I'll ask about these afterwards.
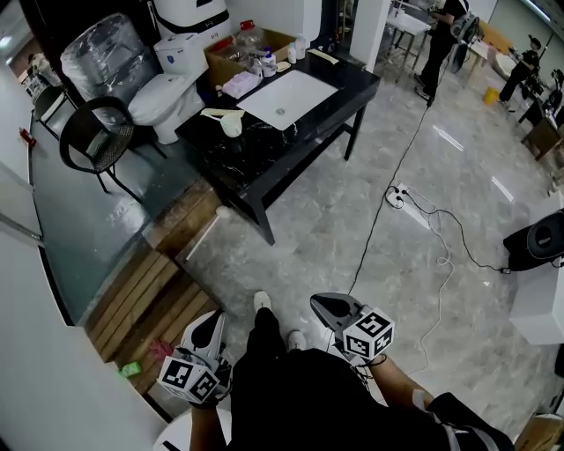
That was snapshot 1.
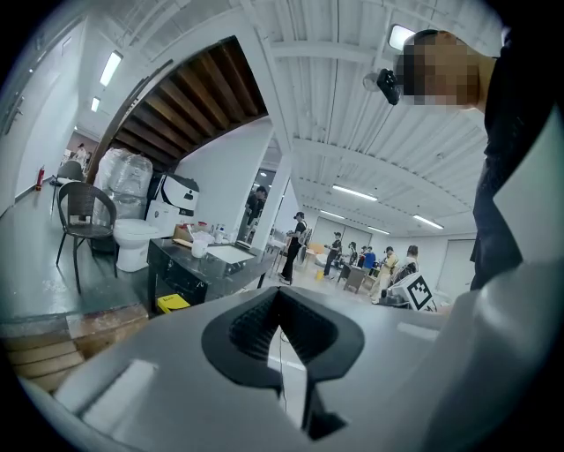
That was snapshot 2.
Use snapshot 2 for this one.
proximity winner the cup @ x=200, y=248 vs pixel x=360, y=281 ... The cup @ x=200, y=248
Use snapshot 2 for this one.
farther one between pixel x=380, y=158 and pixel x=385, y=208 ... Pixel x=385, y=208
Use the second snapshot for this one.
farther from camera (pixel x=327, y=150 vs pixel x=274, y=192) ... Pixel x=274, y=192
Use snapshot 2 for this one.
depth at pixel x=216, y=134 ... 1.87 m
